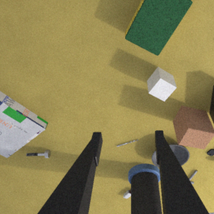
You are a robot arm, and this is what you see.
sensor-to-point at 135,58 distance ... 0.394 m.
the box at 193,127 camera depth ... 0.399 m.
range the block at 161,84 to the box at 193,127 ... 0.109 m.
measured depth of the sponge at 157,16 ... 0.318 m.
the sponge at 157,16–the point at 202,69 distance ... 0.145 m.
which nearer the point at 5,84 vs the block at 161,84 ... The block at 161,84.
